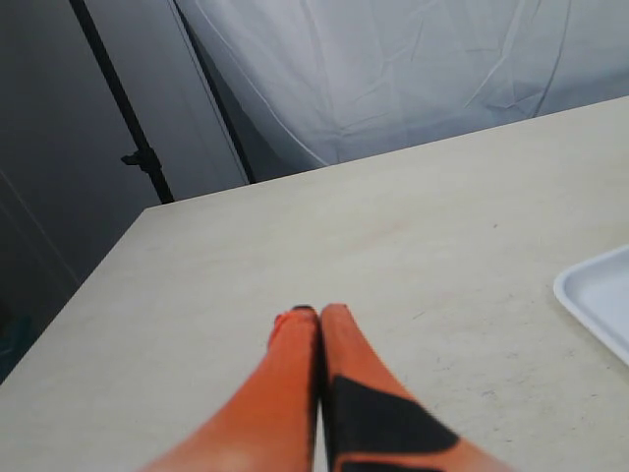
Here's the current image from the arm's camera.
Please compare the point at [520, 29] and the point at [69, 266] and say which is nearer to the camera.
the point at [520, 29]
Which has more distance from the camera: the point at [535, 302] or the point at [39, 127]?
the point at [39, 127]
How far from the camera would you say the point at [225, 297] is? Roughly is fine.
51 centimetres
